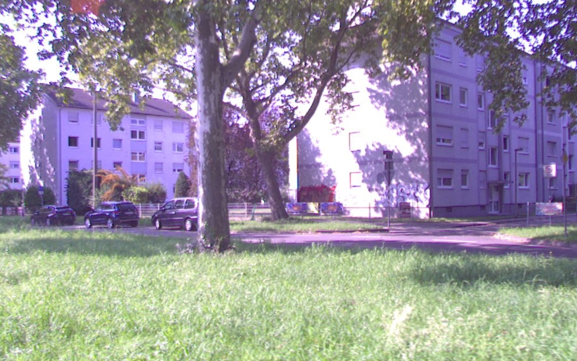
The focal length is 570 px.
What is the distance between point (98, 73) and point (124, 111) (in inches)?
228

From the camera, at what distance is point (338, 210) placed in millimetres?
33991

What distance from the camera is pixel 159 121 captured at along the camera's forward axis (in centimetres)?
7719

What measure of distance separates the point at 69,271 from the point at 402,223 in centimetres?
2477

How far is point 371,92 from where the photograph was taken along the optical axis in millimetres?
38513

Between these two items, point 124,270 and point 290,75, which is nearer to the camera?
point 124,270

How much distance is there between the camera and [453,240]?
64.0ft

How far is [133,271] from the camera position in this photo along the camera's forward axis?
339 inches

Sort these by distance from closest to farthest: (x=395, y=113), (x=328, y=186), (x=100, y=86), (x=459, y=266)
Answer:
(x=459, y=266) < (x=100, y=86) < (x=395, y=113) < (x=328, y=186)

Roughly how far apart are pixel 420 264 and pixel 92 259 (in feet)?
20.5

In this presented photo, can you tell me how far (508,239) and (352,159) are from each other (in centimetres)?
1992

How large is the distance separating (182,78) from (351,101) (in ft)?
34.1

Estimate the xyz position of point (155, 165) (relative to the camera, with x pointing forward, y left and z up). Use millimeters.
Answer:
(76730, 17520, 2005)

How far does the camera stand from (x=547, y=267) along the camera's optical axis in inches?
330

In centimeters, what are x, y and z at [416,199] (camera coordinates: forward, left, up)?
(3570, -817, -119)

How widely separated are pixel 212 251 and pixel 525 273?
242 inches

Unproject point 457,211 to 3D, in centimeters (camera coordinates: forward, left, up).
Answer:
(3741, -1132, -199)

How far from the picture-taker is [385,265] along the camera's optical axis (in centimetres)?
876

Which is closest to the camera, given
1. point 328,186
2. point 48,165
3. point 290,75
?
point 290,75

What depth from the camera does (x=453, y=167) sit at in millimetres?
37252

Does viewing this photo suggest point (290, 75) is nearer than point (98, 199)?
Yes

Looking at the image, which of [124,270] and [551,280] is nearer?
[551,280]

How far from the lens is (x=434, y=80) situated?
35.9 metres
